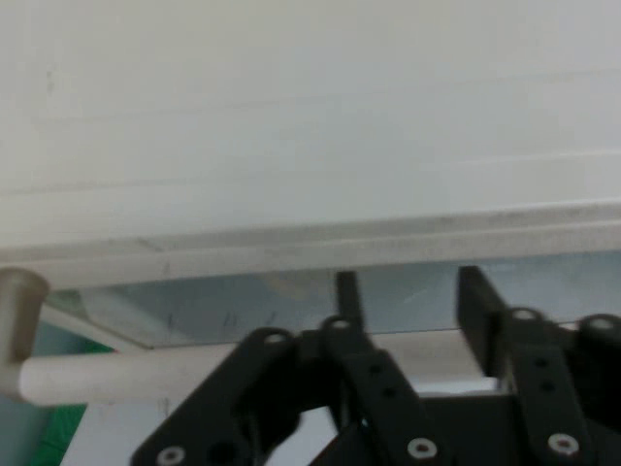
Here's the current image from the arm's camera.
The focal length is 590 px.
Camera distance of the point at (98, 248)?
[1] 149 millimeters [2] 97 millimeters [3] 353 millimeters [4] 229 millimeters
4
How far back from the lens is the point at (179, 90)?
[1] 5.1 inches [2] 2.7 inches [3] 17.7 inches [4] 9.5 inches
4
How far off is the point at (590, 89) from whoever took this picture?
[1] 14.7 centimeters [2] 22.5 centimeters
2
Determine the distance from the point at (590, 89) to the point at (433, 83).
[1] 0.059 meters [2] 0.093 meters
1
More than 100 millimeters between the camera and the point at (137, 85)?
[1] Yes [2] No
1
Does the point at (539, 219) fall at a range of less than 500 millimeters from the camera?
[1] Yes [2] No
1
